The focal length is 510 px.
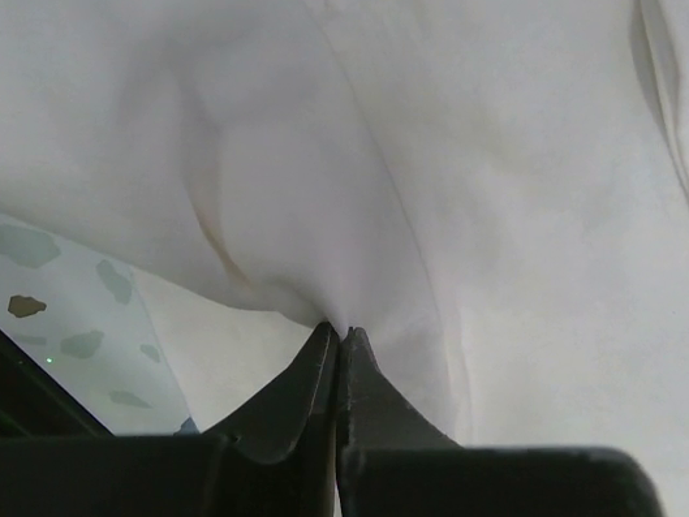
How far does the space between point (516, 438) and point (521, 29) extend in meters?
0.151

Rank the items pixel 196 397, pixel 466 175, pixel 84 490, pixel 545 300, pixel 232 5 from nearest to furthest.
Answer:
pixel 84 490
pixel 232 5
pixel 466 175
pixel 545 300
pixel 196 397

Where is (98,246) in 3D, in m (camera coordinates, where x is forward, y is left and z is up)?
(0.156, 0.074, 0.004)

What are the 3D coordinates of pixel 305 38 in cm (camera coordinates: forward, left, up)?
(12.7, 1.0, 5.5)

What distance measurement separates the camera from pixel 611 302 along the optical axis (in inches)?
6.61

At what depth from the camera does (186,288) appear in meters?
0.164

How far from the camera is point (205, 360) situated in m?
0.180

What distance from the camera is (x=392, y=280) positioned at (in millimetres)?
161

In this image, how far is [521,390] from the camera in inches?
7.37

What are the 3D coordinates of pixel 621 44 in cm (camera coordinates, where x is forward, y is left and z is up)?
(12.8, -7.3, 5.6)

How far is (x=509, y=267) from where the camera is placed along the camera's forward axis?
0.162 meters

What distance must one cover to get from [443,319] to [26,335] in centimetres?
14.0

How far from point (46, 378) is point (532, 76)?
187 millimetres

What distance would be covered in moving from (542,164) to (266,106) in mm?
80

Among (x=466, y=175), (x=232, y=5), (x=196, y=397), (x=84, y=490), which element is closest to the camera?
(x=84, y=490)

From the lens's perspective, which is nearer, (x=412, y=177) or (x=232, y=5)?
(x=232, y=5)

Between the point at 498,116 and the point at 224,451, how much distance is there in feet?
0.407

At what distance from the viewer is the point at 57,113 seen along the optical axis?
136 millimetres

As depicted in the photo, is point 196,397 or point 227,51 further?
point 196,397

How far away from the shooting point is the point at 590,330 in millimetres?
174

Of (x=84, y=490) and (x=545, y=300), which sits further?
(x=545, y=300)

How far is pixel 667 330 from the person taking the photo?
0.173 meters
